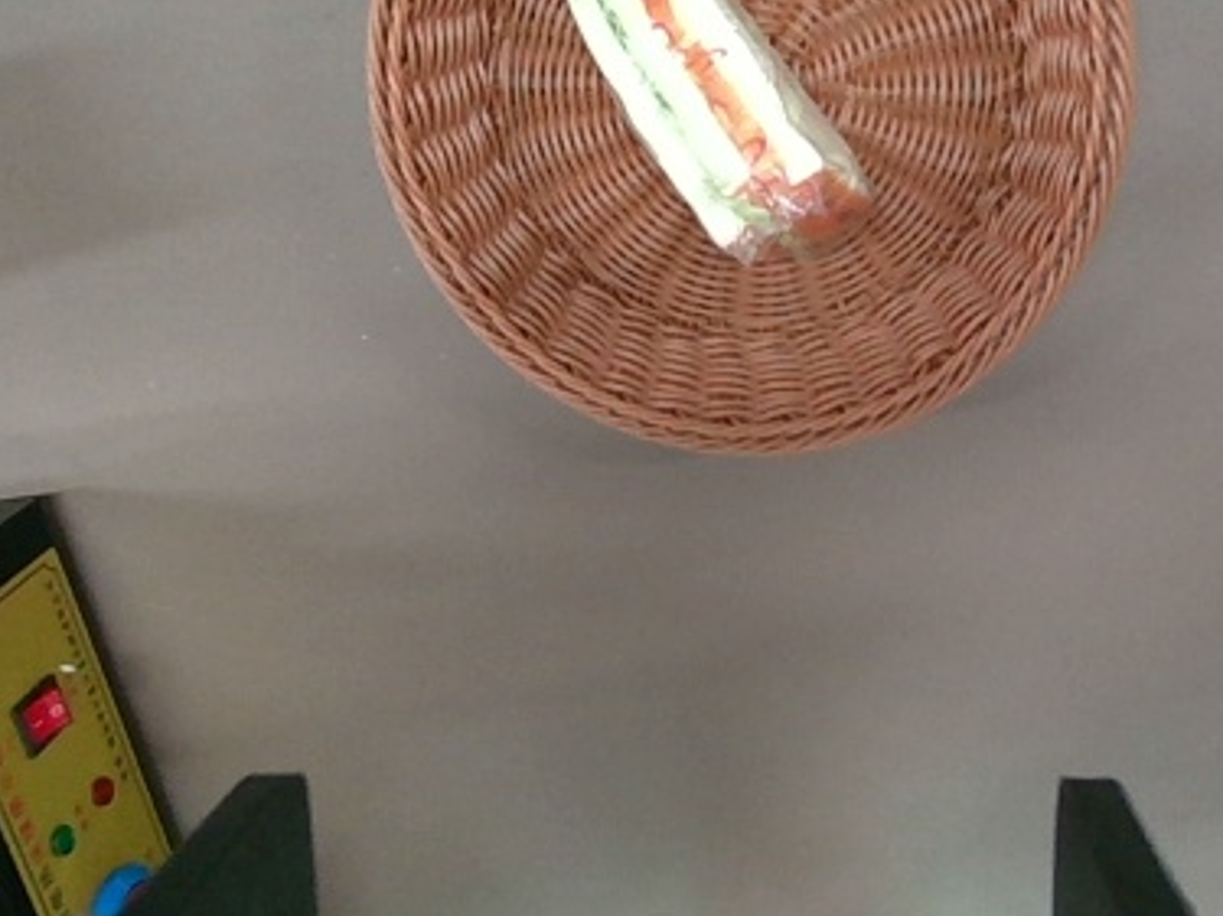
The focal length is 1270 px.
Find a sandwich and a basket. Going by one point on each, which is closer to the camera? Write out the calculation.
Sandwich: at (712, 86), depth ≈ 44.3 cm
Basket: at (490, 246), depth ≈ 52.6 cm
Comparison: 44.3 < 52.6
Closer to the camera: sandwich
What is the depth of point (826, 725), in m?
0.643
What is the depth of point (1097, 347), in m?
0.575
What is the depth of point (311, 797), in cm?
66.1
